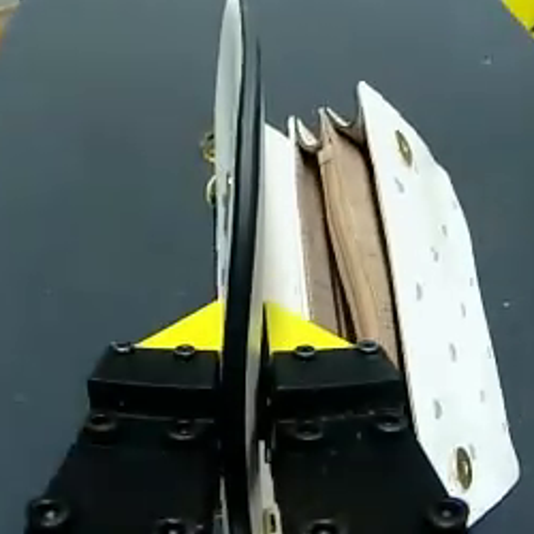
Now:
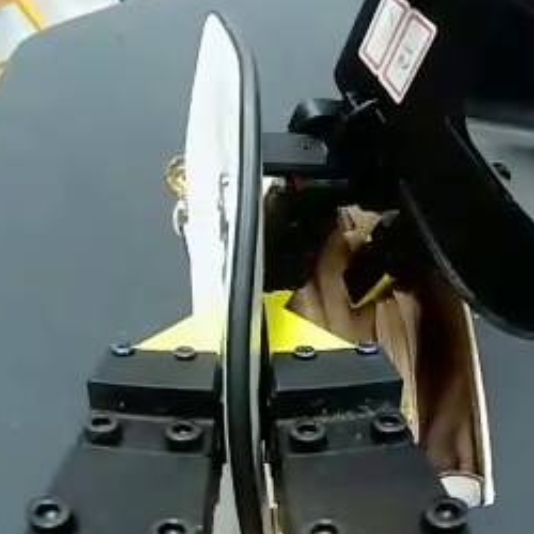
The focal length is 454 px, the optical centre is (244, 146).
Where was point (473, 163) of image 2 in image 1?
moved
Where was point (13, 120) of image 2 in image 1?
[21, 71]
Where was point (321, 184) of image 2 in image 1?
moved
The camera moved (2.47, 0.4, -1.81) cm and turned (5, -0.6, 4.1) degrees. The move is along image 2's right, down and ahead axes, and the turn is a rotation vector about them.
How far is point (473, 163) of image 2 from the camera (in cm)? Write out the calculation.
Same point in image 1: it moved, so can't triangulate
Depth ≈ 9.3 cm
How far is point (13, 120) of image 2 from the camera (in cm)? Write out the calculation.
Same point in image 1: (21, 71)
Lens distortion: too large to triangulate
Depth ≈ 55.6 cm
